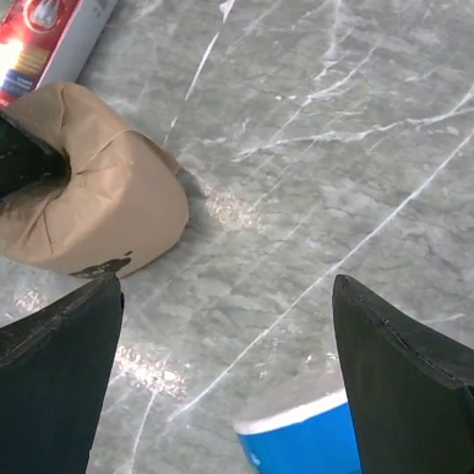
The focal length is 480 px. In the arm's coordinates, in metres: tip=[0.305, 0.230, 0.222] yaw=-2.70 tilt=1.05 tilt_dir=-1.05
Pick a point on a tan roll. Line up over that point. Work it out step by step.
Tan roll: pixel (119, 212)
Spot straight below the gripper: (279, 300)
Error right in the picture ≈ -0.081 m
Error up in the picture ≈ 0.047 m
Picture right, in the arm's axes = (cos(yaw), sin(yaw)) = (cos(-2.70), sin(-2.70)) = (-0.904, -0.427)
Picture up, in the arm's axes = (-sin(yaw), cos(yaw)) = (0.427, -0.904)
Move = error right × picture right + error up × picture up = -0.081 × (-0.904, -0.427) + 0.047 × (0.427, -0.904) = (0.093, -0.008) m
Target = tip + move = (0.305, 0.230) + (0.093, -0.008) = (0.398, 0.222) m
Length of the move = √(0.093² + (-0.008)²) = 0.093 m
Lined up before moving (within 0.02 m)? 0.093 ≥ 0.02, so no
